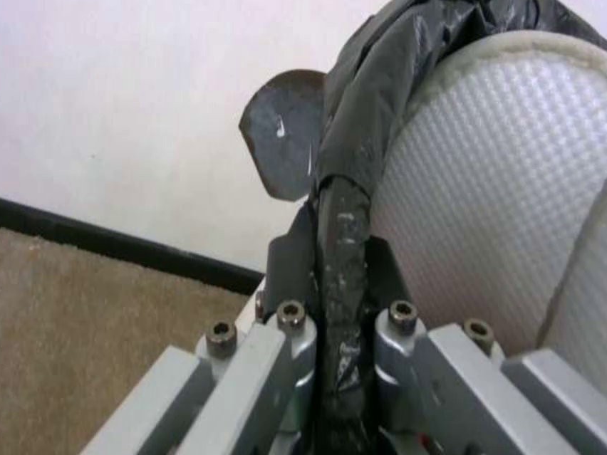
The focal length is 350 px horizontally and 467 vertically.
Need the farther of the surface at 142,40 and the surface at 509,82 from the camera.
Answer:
the surface at 142,40
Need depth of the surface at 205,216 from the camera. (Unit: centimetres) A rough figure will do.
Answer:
55 centimetres
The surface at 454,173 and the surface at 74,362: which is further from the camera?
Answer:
the surface at 74,362
